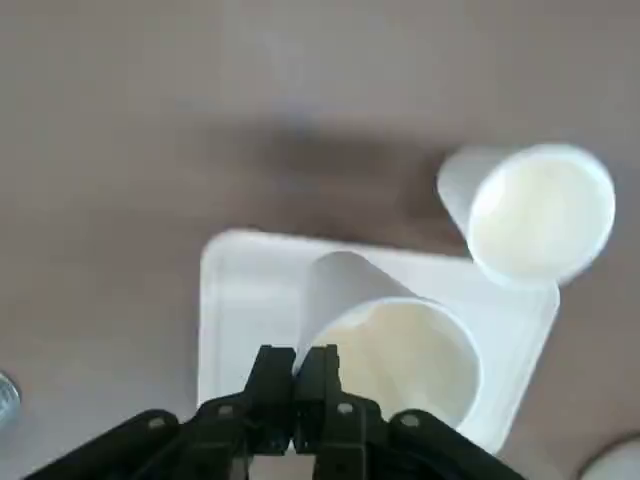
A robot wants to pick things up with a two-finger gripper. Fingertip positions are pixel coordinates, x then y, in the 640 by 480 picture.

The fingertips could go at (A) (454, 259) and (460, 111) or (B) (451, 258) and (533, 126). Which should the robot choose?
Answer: B

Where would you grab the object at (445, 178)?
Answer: [[472, 270], [564, 142]]

